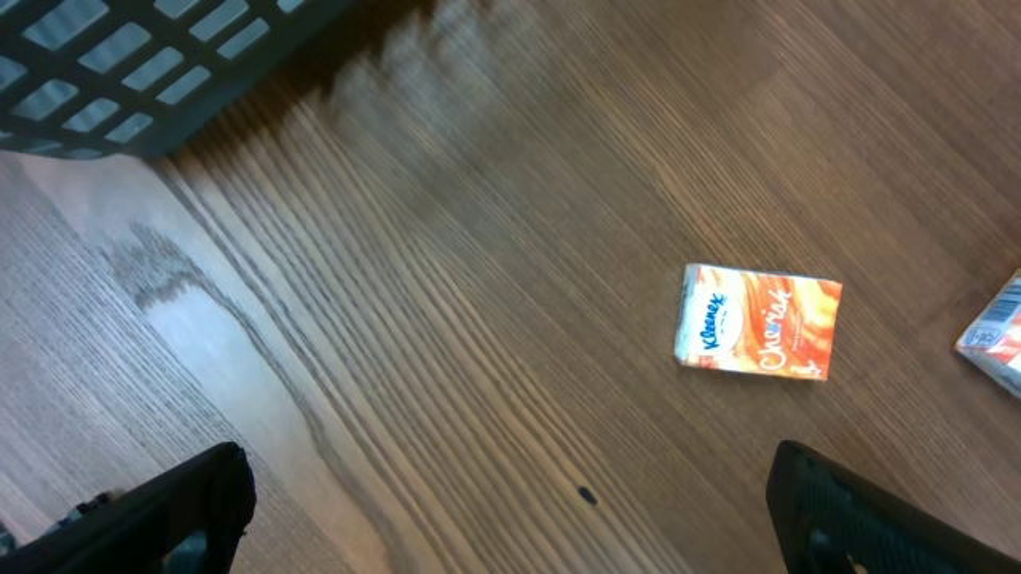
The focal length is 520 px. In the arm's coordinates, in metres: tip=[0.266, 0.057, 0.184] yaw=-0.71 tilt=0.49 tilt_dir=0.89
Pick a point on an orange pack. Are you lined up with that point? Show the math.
Orange pack: at (756, 316)
Where the gripper would land: (516, 361)
Offset right in the picture ≈ 0.120 m
Offset up in the picture ≈ 0.026 m
Picture right, in the arm's axes = (cos(yaw), sin(yaw)) = (cos(-0.71), sin(-0.71)) = (0.758, -0.652)
Picture up, in the arm's axes = (-sin(yaw), cos(yaw)) = (0.652, 0.758)
Move = offset right × picture right + offset up × picture up = 0.120 × (0.758, -0.652) + 0.026 × (0.652, 0.758) = (0.108, -0.059) m
New position = tip + move = (0.266, 0.057) + (0.108, -0.059) = (0.374, -0.002) m
Length of the move = √(0.108² + (-0.059)²) = 0.123 m
Lined up (within 0.02 m)? 0.123 ≥ 0.02, so no
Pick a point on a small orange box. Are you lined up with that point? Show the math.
Small orange box: at (991, 340)
Where the gripper would land: (516, 361)
Offset right in the picture ≈ 0.242 m
Offset up in the picture ≈ 0.014 m
Picture right, in the arm's axes = (cos(yaw), sin(yaw)) = (cos(-0.71), sin(-0.71)) = (0.758, -0.652)
Picture up, in the arm's axes = (-sin(yaw), cos(yaw)) = (0.652, 0.758)
Move = offset right × picture right + offset up × picture up = 0.242 × (0.758, -0.652) + 0.014 × (0.652, 0.758) = (0.193, -0.147) m
New position = tip + move = (0.266, 0.057) + (0.193, -0.147) = (0.459, -0.090) m
Length of the move = √(0.193² + (-0.147)²) = 0.243 m
Lined up (within 0.02 m)? 0.243 ≥ 0.02, so no
